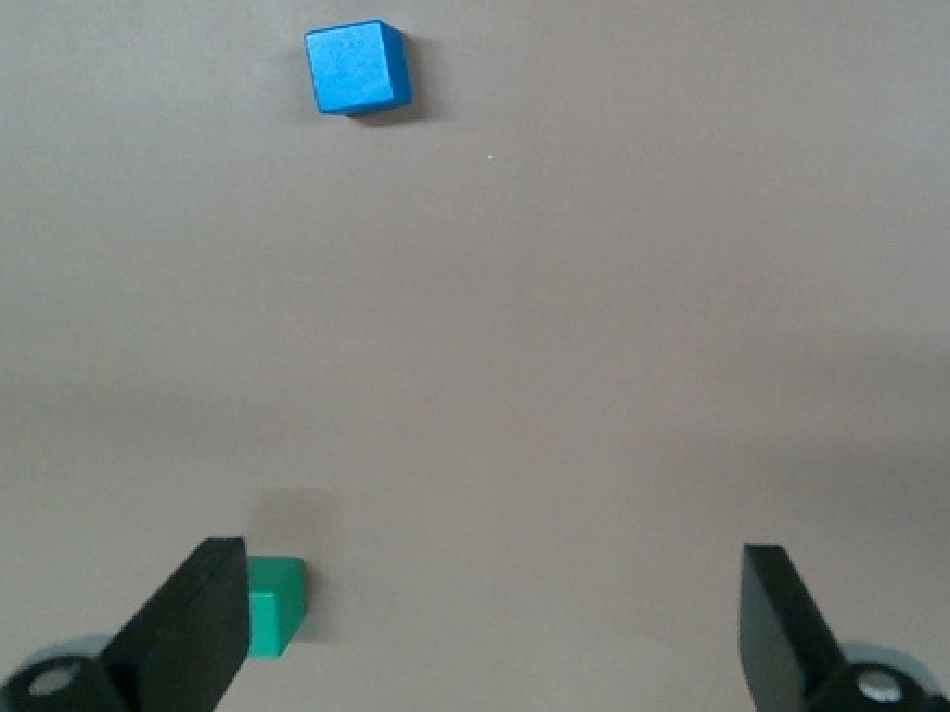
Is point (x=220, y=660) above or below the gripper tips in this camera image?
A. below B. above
A

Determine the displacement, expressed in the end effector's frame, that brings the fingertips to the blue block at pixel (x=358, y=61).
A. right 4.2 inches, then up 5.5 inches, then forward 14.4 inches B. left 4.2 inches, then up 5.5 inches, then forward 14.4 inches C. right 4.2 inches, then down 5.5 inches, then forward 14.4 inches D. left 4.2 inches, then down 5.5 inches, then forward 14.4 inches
B

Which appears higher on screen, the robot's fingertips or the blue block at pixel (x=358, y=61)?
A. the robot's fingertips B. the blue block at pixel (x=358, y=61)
B

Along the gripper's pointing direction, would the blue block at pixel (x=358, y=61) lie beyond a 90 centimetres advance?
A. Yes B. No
B

